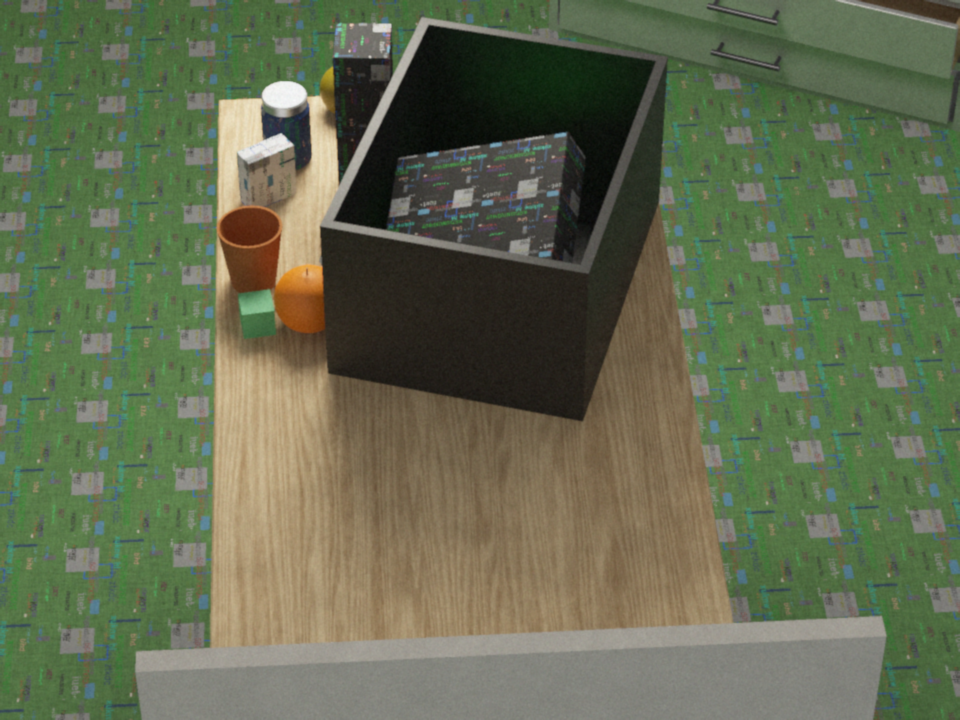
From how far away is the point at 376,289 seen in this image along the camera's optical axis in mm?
2891

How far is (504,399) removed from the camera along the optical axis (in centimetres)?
295.2

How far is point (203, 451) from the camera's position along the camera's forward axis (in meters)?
3.98

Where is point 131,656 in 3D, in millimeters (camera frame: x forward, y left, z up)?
(3678, 488, -415)

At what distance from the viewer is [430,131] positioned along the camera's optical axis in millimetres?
3232

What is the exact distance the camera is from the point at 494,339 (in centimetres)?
289.4

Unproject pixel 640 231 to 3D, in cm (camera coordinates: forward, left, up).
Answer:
(311.4, -19.0, 15.2)

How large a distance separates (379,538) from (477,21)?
2.13 metres

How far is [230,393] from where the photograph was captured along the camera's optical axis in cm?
297.8

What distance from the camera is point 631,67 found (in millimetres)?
3085

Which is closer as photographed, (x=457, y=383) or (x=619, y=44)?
(x=457, y=383)

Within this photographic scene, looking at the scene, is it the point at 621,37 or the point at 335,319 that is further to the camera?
the point at 621,37

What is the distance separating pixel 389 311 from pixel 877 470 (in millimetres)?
1269

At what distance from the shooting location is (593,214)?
126.10 inches

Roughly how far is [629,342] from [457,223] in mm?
255

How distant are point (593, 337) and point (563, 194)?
16.3cm

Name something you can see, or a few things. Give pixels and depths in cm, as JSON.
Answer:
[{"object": "box", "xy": [266, 172], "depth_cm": 318.5}, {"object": "cup", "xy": [251, 247], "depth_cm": 303.5}]

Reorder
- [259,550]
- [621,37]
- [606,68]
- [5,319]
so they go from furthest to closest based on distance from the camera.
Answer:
1. [621,37]
2. [5,319]
3. [606,68]
4. [259,550]
